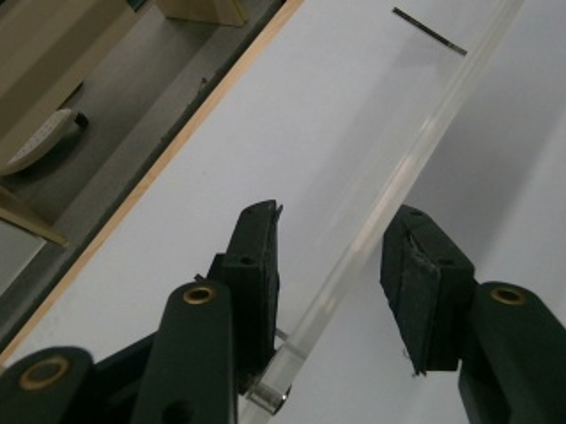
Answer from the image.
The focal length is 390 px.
[request] Going by depth from the camera, is the spot at pixel (43,105) the nearer one relative to the spot at pixel (558,166)?
1) Yes 2) No
[reply] 2) No
[request] closer one? the spot at pixel (241,147) / the spot at pixel (9,239)
1) the spot at pixel (9,239) 2) the spot at pixel (241,147)
[reply] 2) the spot at pixel (241,147)
[request] In this photo, does the spot at pixel (214,112) lie less than 0.7m from the point the shot was taken from?
1) Yes 2) No
[reply] 1) Yes
[request] Which is farther out, the spot at pixel (112,290) or the spot at pixel (130,154)?
1) the spot at pixel (112,290) 2) the spot at pixel (130,154)
[reply] 2) the spot at pixel (130,154)
